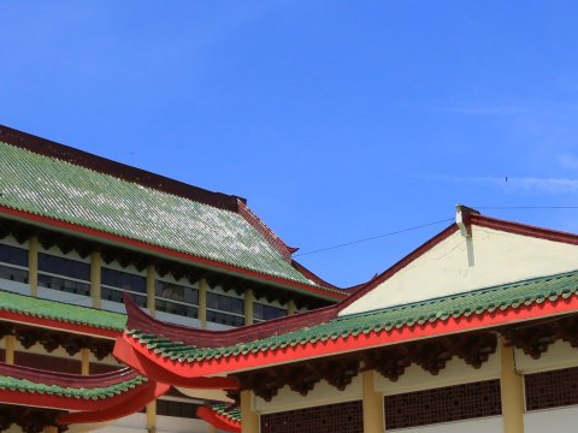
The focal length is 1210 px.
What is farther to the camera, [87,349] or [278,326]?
[87,349]

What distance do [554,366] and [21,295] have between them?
1892cm

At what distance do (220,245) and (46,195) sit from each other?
7.21m

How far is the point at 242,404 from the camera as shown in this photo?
22.4 metres

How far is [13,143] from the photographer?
39.0 metres

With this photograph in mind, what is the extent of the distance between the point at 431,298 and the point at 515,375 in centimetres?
277

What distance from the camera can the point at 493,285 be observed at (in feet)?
66.7

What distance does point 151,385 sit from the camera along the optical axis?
82.8ft

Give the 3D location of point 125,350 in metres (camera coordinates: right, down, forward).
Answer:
(-2.90, 2.42, 22.04)

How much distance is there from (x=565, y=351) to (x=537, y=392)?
0.80m

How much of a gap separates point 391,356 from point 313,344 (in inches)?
52.2

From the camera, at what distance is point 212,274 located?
3908 centimetres

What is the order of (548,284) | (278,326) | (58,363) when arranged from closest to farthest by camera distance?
(548,284) < (278,326) < (58,363)

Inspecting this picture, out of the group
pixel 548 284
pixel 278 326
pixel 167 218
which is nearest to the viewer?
pixel 548 284

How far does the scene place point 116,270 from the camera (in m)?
36.6

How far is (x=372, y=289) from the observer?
21.9m

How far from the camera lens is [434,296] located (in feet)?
68.9

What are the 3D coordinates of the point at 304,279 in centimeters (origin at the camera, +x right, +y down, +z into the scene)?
(53, 219, 4206)

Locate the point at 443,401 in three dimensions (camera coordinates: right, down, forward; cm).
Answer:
(251, 301, 1948)

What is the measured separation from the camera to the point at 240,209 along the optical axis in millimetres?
46754

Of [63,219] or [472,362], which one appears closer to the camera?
[472,362]

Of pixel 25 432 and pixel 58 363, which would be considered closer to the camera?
pixel 25 432

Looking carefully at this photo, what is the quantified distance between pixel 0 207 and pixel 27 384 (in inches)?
386
